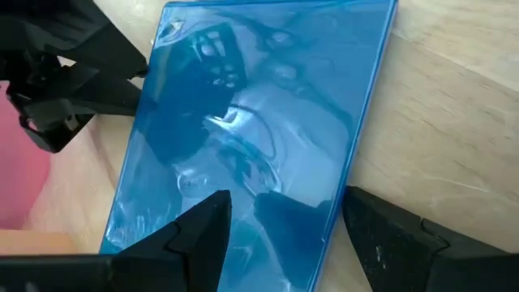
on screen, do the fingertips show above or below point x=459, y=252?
above
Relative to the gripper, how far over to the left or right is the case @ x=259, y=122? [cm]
1.1 cm to the left
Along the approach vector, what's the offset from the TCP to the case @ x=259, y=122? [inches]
about 1.0 in
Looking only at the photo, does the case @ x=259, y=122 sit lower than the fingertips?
no
